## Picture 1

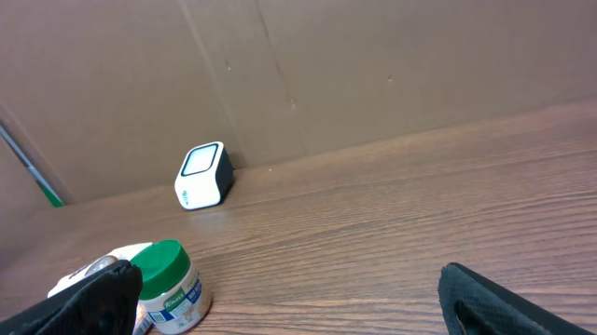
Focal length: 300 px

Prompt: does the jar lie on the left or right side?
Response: left

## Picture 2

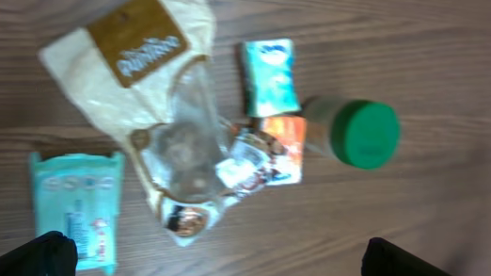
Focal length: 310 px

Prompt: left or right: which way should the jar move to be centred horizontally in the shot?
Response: left

